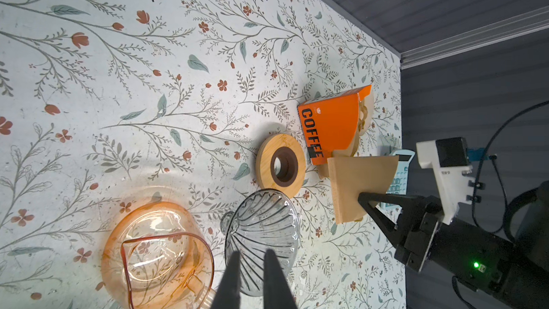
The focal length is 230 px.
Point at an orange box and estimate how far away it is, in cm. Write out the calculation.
Location: (334, 117)
Edges: (333, 94), (348, 155)
Size in the image = sqrt((348 - 333)**2 + (155 - 94)**2) = 63 px
Physical size ~ 9.9 cm
Distance = focal length * physical size / size in the image = 230 * 9.9 / 63 = 36.1 cm
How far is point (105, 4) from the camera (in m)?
0.260
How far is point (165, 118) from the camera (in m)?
0.290
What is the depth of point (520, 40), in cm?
56.8
